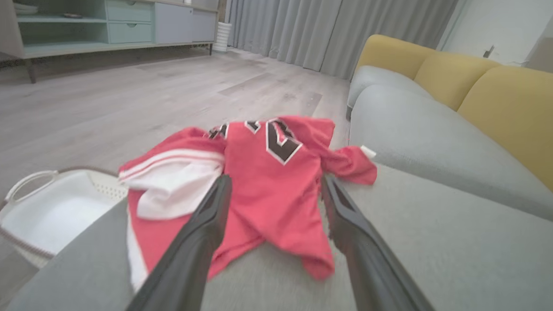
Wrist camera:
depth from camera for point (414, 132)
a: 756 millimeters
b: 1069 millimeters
a
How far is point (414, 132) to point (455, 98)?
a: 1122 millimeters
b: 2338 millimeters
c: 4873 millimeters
a
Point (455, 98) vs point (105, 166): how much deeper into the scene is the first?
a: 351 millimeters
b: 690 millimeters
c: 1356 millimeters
b
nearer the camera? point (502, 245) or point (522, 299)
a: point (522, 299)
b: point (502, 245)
a
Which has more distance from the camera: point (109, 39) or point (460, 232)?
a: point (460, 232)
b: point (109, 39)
b
